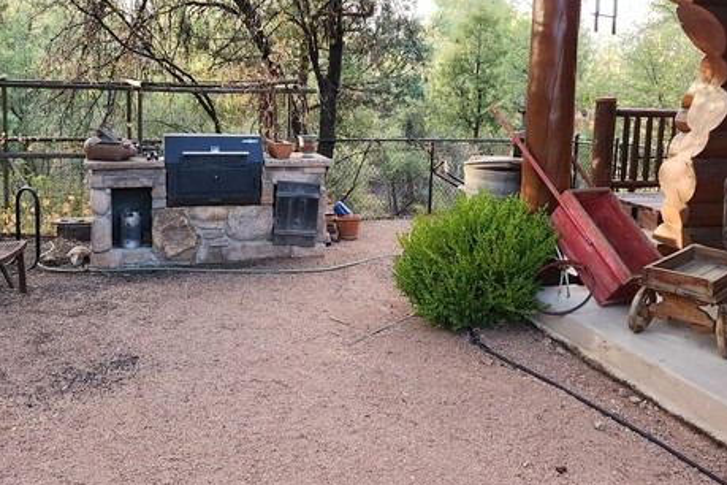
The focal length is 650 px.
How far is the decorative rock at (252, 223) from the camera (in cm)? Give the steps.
Opposite edges: (226, 222), (272, 222)
Physical span: about 33.6 cm
Apparent span = 272 - 226 = 46 px
Distance = focal length * physical span / apparent span = 650 * 33.6 / 46 = 474.8 cm
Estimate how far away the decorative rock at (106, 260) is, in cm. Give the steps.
Opposite edges: (89, 259), (122, 258)
Physical span: about 22.5 cm
Apparent span = sqrt((122 - 89)^2 + (259 - 258)^2) = 33 px
Distance = focal length * physical span / apparent span = 650 * 22.5 / 33 = 443.2 cm
